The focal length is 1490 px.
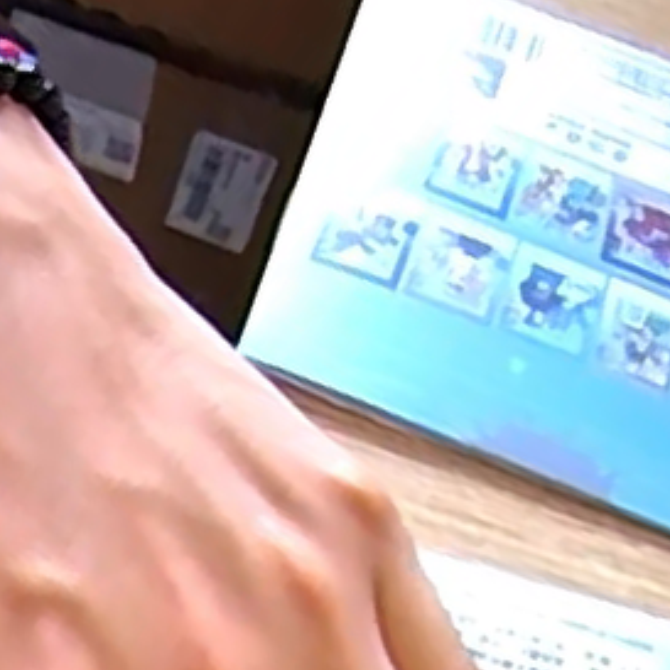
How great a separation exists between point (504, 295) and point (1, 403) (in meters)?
0.135

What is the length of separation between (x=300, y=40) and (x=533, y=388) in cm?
43.2

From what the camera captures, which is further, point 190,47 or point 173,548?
point 190,47

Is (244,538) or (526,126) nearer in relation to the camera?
(244,538)

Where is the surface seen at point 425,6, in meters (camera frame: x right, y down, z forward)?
(0.023, -0.083, 0.377)

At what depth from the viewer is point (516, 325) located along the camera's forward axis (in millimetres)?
309

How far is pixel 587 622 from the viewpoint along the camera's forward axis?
0.825ft

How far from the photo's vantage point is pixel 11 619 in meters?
0.193

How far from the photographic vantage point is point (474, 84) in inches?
13.87

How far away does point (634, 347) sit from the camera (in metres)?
0.312

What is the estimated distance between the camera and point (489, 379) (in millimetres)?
297

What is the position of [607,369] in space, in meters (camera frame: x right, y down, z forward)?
(0.055, 0.007, 0.307)

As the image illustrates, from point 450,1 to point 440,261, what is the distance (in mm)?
94

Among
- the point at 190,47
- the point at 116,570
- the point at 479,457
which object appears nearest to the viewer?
the point at 116,570

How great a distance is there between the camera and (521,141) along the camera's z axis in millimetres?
342

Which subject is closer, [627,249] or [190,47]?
[627,249]

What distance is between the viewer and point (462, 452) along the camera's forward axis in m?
0.286

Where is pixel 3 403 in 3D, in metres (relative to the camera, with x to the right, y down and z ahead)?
(-0.047, 0.010, 0.208)

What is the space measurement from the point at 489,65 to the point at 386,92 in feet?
0.088

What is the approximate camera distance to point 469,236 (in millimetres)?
320

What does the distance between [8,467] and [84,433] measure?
1.2cm

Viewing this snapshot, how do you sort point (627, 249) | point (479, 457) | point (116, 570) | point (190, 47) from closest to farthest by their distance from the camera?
point (116, 570) < point (479, 457) < point (627, 249) < point (190, 47)

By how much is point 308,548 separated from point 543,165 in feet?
0.494
